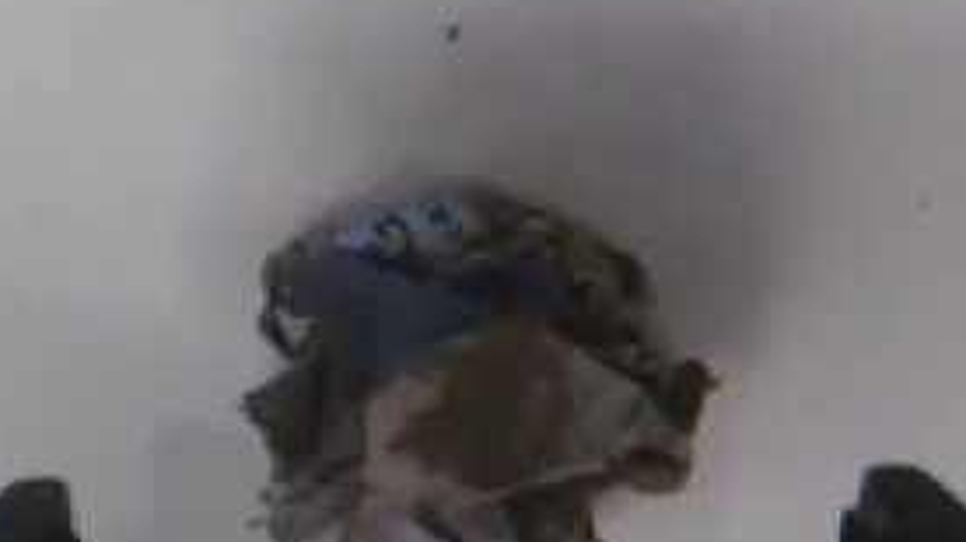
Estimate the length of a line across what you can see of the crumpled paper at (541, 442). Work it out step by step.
True size ≈ 3.5 cm
Endpoints: (268, 482), (698, 420)
Size in the image = √((698 − 268)² + (482 − 420)²) = 434 px
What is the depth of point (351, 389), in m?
0.128
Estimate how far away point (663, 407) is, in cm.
13.5
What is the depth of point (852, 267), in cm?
14.3
